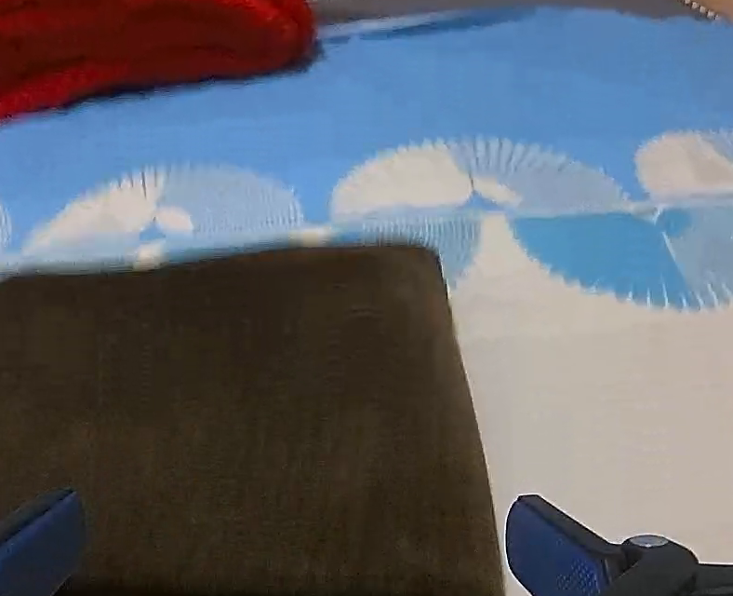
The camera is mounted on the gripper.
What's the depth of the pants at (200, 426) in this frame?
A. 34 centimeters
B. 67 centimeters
A.
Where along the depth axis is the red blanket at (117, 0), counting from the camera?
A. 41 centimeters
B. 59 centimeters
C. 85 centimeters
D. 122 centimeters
C.
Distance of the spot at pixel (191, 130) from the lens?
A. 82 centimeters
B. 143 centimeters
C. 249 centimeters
A.
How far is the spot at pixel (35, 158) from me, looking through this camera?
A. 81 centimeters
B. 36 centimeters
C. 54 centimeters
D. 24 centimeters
A.
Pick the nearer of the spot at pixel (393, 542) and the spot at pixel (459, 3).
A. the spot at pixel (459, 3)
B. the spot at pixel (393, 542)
B.
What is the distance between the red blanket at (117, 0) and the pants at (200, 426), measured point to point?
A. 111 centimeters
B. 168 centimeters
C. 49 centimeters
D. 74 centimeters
D.
